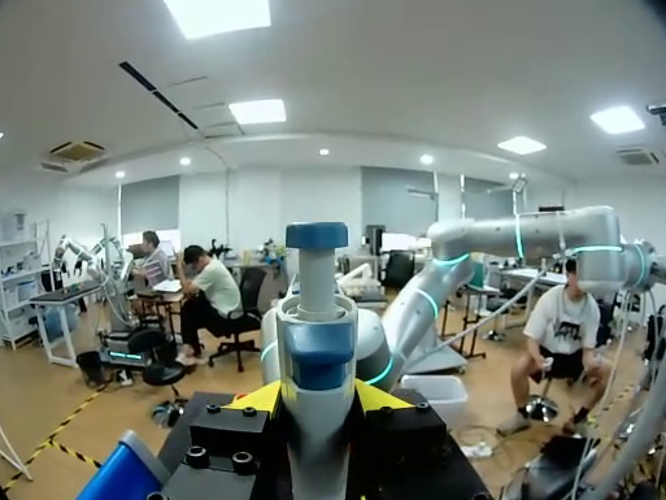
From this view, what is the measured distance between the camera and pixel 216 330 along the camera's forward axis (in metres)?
2.21

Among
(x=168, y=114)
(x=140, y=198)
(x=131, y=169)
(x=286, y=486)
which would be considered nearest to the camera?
(x=286, y=486)

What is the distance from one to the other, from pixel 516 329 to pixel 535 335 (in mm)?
2349

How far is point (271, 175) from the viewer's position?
514.4cm

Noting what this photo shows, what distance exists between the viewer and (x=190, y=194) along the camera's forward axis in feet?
16.46

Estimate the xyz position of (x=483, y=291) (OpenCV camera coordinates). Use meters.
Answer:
(1.416, 0.353, 2.290)

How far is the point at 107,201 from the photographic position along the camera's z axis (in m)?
4.58

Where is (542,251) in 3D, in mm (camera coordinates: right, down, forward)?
(471, -12, 490)

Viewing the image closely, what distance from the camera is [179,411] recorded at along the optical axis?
1463 mm

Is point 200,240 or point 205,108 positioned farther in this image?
point 200,240

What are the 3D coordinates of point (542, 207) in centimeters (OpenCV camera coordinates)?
(521.9, -122.1, 538.6)

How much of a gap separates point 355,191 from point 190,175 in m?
3.38

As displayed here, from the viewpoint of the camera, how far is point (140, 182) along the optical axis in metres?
4.85

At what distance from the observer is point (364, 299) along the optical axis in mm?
1865

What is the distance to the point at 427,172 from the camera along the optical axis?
5.64m

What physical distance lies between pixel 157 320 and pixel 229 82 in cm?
252.2

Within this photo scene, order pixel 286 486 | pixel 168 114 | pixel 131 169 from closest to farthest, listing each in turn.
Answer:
pixel 286 486 → pixel 168 114 → pixel 131 169

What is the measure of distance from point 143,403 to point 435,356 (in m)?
2.56

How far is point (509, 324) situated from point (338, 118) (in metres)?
3.62

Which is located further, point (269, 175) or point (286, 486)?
point (269, 175)

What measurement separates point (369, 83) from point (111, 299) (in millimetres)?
3296

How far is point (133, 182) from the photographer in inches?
188.51

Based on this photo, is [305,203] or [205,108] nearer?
[205,108]
